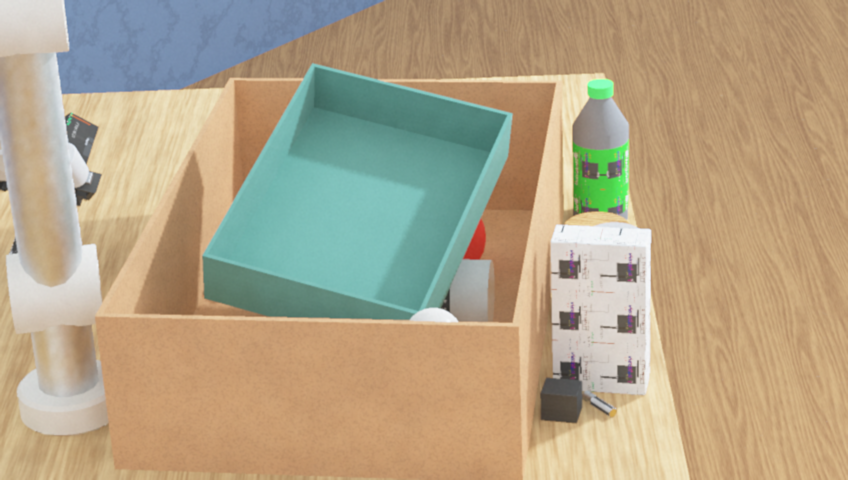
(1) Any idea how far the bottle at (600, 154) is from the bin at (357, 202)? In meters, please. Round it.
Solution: 0.3m.
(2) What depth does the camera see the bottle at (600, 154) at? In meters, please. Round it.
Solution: 2.4m.
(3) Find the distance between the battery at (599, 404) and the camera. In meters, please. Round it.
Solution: 2.0m.
